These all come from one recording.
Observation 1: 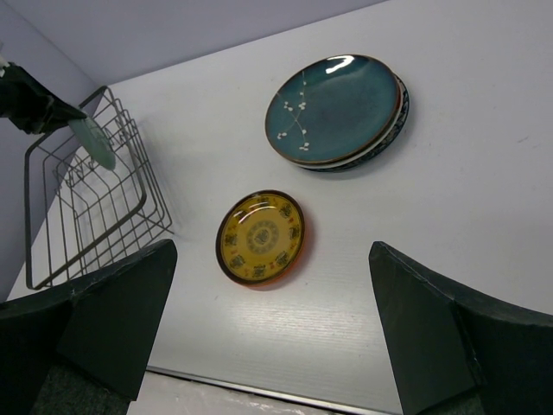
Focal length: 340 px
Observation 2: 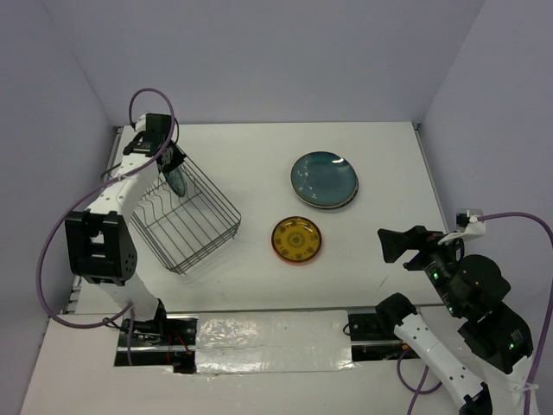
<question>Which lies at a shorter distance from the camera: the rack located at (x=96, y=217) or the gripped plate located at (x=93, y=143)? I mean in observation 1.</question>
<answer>The gripped plate.</answer>
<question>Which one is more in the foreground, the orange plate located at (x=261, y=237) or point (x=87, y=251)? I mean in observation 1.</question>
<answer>The orange plate located at (x=261, y=237).</answer>
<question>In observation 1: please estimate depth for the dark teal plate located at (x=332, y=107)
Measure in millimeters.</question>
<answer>552 millimetres.</answer>
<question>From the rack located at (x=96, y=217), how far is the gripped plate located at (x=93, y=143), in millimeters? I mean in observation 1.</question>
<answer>186 millimetres.</answer>
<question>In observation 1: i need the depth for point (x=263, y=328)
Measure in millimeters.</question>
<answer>460 millimetres.</answer>
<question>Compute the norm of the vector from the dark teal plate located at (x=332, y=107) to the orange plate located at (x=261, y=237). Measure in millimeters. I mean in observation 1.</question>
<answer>241 millimetres.</answer>
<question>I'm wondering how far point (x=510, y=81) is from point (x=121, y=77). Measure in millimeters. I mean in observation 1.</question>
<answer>966 millimetres.</answer>
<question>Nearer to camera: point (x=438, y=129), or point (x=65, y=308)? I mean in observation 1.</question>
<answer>Point (x=65, y=308).</answer>
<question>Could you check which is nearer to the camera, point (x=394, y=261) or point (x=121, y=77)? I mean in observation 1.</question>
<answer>Point (x=394, y=261).</answer>
